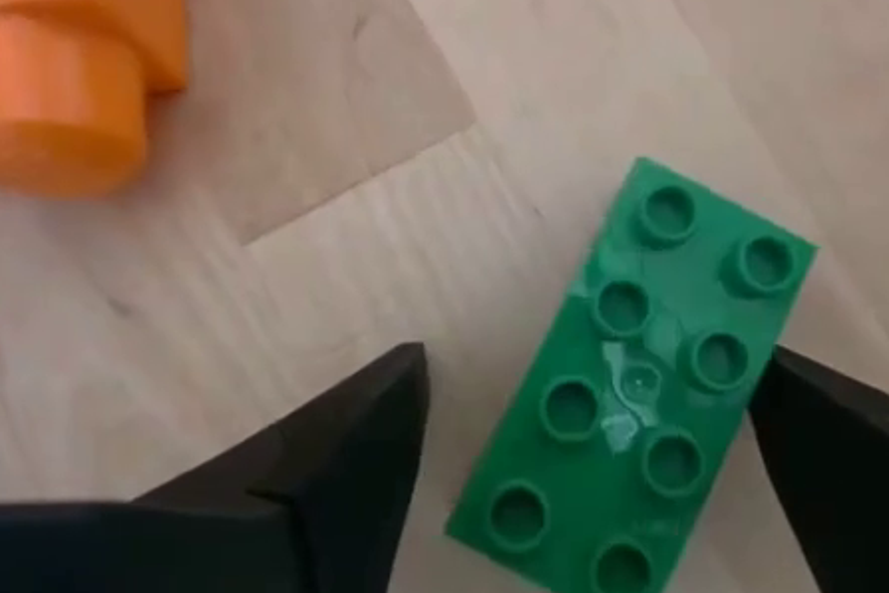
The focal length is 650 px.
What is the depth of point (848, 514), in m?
0.077
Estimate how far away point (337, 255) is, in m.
0.113
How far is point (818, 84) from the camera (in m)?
0.123
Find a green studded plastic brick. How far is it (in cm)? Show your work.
Location: (595, 468)
Edge pixels: (543, 345), (728, 442)
Size in the image = sqrt((728 - 543)**2 + (442 - 345)**2) = 209 px
True size ~ 2.9 cm
Depth = focal length * true size / size in the image = 650 * 2.9 / 209 = 9.0 cm
